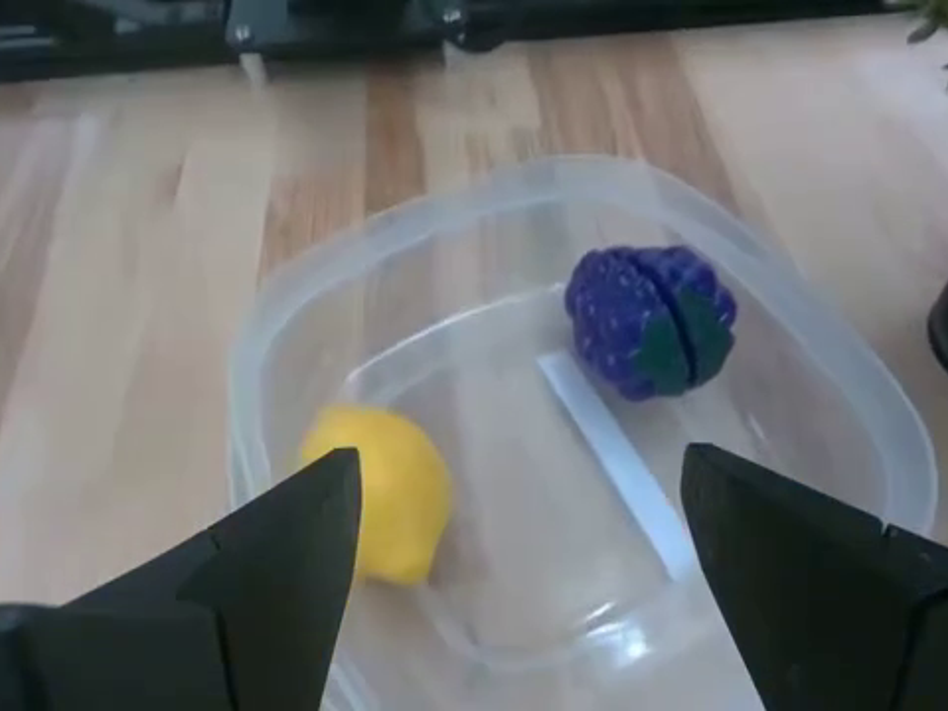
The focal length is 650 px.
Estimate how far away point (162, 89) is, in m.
0.340
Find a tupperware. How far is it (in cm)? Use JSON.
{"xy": [409, 322], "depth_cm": 24.0}
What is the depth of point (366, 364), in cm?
23.5
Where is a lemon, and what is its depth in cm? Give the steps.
Location: (405, 514)
Opposite edges: (343, 406), (428, 575)
Apparent size = sqrt((428 - 343)^2 + (575 - 406)^2) = 189 px
True size ≈ 5.1 cm
Depth = focal length * true size / apparent size = 650 * 5.1 / 189 = 17.5 cm
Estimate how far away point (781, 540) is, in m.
0.078
